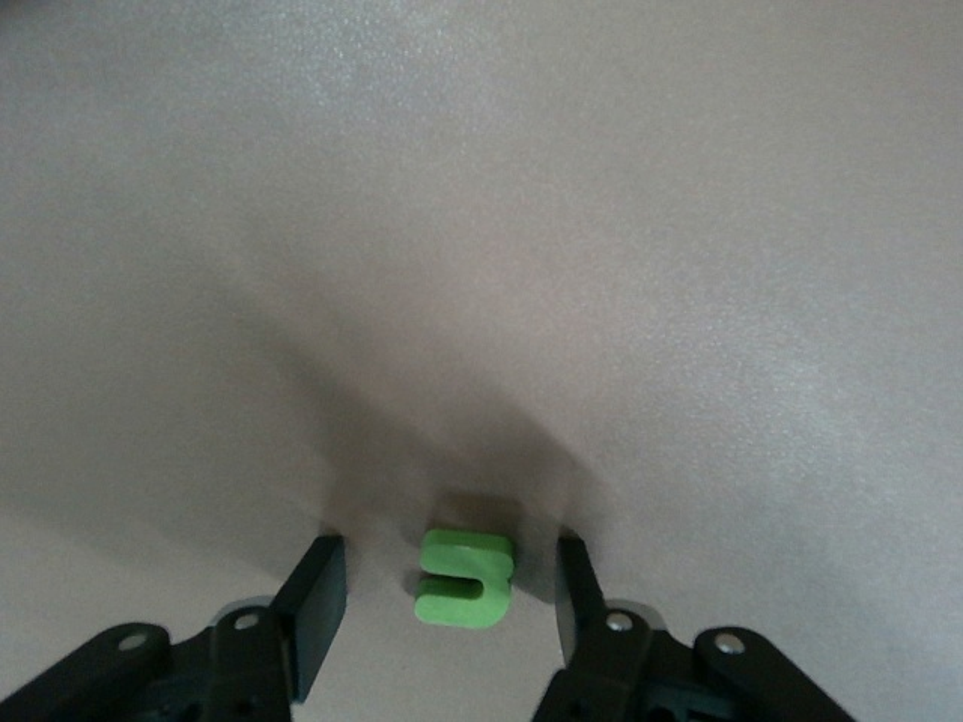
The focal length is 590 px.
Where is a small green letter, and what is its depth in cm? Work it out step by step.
Location: (465, 576)
Endpoints: (459, 625), (470, 531)
Apparent size = √((470 - 459)² + (625 - 531)²) = 95 px
Real size ≈ 2.5 cm
Depth = focal length × real size / apparent size = 590 × 2.5 / 95 = 15.5 cm
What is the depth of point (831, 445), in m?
0.144
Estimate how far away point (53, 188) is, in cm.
13.3
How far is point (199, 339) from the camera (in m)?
0.140
